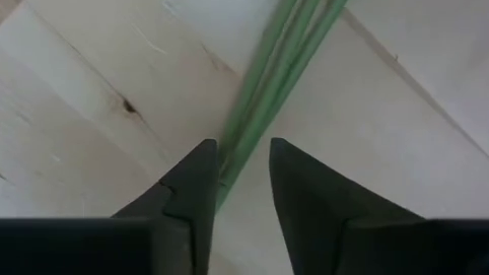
If I wanted my jaws lined up with the green stems at x=292, y=42, how far would I slide sideways? Give it in centimeters. Answer: right: 1.8 cm
Forward distance along the gripper's pointing direction, fingertips to the green stems at x=292, y=42? Give it in centimeters. Answer: approximately 2.0 cm
Estimate the vertical offset, in the gripper's own frame, from the end-effector axis to the green stems at x=292, y=42. Give it in centimeters. Answer: up: 3.2 cm
